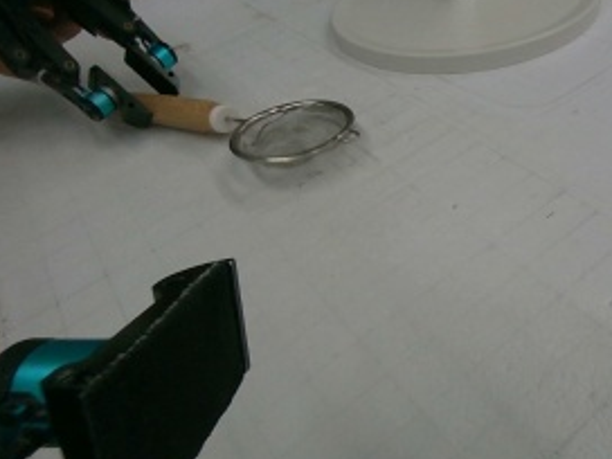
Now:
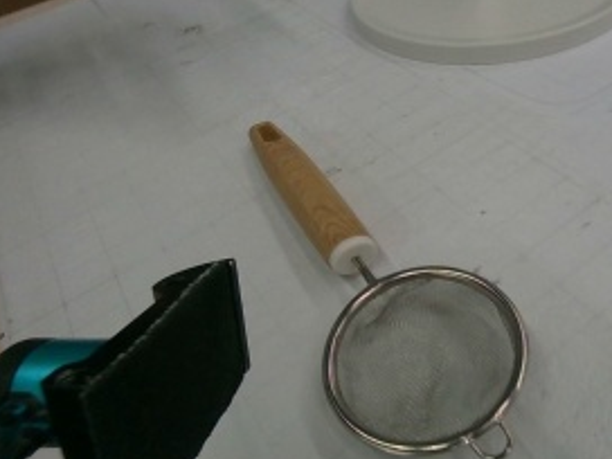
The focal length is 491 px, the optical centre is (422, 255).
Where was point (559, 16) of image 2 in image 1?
[526, 28]
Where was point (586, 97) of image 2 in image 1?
[551, 101]
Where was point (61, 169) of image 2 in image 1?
[54, 180]
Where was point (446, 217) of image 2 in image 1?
[421, 212]
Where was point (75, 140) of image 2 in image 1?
[67, 152]
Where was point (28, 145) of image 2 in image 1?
[20, 158]
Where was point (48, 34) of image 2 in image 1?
hidden
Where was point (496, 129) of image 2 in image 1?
[467, 131]
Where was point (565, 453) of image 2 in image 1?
[529, 418]
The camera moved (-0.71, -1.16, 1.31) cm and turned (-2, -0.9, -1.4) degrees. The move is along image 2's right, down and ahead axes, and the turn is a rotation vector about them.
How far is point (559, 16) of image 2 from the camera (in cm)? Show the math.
Match in image 1: (526, 28)
Lens distortion: small
Without the rotation = (526, 28) rotated by (2, 0.9, 1.4) degrees = (542, 9)
Parallax in x = 542 − 559 = -17 px
Pixels from centre = 542 − 422 = 120 px
Depth = (focal length × move right − pixels from centre × move ahead) ÷ parallax = (491 × (-0.71) − 120 × 1.31) ÷ (-17) = (-348.61 − 157.2) ÷ (-17) = -505.81 ÷ (-17) = 29.8 cm
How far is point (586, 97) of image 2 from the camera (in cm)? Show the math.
Match in image 1: (551, 101)
Lens distortion: small
Without the rotation = (551, 101) rotated by (2, 0.9, 1.4) degrees = (565, 85)
Parallax in x = 565 − 586 = -21 px
Pixels from centre = 565 − 422 = 143 px
Depth = (focal length × move right − pixels from centre × move ahead) ÷ parallax = (491 × (-0.71) − 143 × 1.31) ÷ (-21) = (-348.61 − 187.33) ÷ (-21) = -535.94 ÷ (-21) = 25.5 cm
